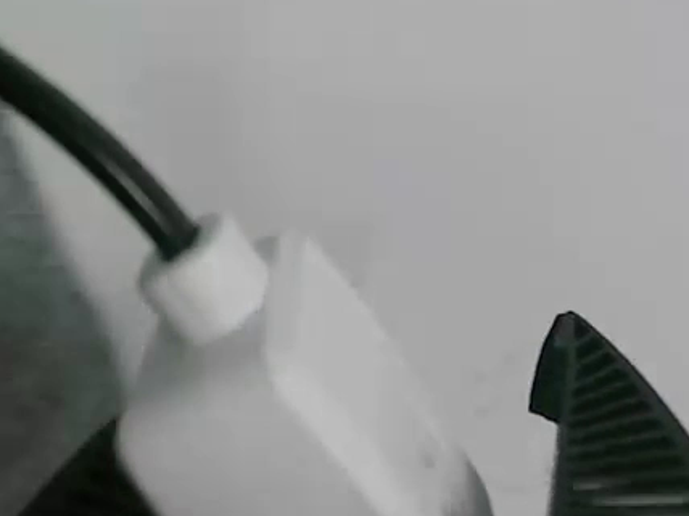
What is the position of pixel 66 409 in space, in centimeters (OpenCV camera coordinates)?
(-10.1, 5.5, 27.8)

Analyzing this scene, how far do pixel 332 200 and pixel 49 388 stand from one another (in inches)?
4.85

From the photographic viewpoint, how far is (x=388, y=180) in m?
0.285

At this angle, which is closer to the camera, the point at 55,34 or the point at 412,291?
the point at 55,34

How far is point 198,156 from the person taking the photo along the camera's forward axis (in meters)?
0.275

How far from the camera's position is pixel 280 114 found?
0.277 m

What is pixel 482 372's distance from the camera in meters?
0.307

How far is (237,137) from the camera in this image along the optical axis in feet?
0.907

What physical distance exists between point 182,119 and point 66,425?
0.392 feet

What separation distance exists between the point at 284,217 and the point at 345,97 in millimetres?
52

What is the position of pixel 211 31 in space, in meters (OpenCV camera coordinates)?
(-0.049, -0.085, 0.269)

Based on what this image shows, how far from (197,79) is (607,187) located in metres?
0.172

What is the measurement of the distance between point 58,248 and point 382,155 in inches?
5.01

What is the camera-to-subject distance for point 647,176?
0.300 metres

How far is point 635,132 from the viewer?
0.296m

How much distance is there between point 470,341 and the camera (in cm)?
30.3

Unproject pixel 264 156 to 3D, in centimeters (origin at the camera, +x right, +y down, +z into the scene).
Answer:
(-3.1, -3.9, 27.9)

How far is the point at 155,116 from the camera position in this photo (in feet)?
0.887

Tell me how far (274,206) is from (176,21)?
77 mm
